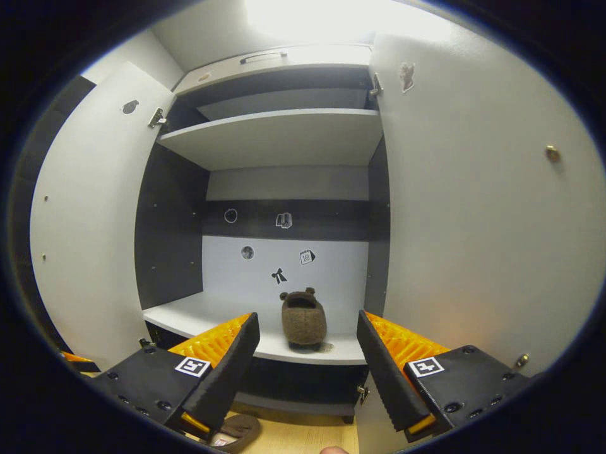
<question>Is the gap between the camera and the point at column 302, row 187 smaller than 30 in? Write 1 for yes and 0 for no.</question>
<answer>1</answer>
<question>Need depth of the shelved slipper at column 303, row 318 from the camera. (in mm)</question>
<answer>278 mm.</answer>
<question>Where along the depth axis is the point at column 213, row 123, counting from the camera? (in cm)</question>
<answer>31.3 cm.</answer>
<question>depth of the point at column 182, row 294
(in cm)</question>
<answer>44.7 cm.</answer>
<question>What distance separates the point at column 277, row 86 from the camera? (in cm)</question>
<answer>36.0 cm.</answer>
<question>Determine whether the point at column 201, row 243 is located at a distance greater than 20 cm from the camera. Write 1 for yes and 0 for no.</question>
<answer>1</answer>
